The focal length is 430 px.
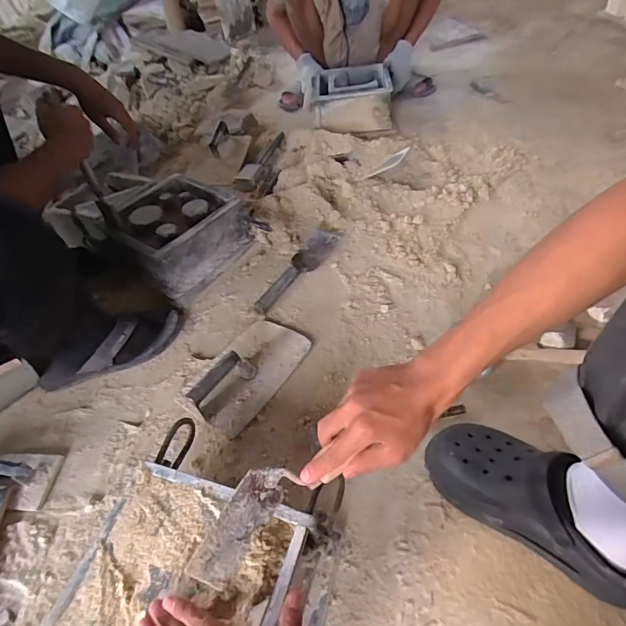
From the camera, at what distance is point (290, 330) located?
0.80 m

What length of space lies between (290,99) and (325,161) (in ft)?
1.56

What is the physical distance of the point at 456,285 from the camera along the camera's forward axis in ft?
2.88

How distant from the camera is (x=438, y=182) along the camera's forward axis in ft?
3.53

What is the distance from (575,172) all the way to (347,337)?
76.8 cm

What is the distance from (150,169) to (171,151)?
4.96 inches

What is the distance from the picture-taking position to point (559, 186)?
1.04m

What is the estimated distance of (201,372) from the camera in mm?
763

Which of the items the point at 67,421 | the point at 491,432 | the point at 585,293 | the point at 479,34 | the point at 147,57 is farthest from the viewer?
the point at 479,34

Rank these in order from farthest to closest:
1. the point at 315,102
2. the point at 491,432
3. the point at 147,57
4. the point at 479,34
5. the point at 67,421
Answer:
1. the point at 479,34
2. the point at 147,57
3. the point at 315,102
4. the point at 67,421
5. the point at 491,432

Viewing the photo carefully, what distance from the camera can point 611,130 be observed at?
1207 mm

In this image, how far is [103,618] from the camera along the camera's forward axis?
42.9 cm

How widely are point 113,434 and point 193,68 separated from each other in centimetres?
143.0

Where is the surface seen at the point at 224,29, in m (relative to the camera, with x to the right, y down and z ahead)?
(-0.395, -1.264, 1.900)

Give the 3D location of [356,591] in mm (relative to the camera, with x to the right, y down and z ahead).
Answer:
(53, 341, 522)

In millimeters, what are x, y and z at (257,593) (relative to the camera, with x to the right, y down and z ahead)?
(-55, 280, 426)

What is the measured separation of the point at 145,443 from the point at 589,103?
1.61m

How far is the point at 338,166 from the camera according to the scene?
1.14 meters

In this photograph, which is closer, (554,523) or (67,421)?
(554,523)

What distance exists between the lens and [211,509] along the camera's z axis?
1.585 ft

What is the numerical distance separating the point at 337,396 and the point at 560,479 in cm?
33.1

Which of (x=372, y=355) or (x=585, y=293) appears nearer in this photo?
(x=585, y=293)

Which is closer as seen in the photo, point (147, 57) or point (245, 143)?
point (245, 143)
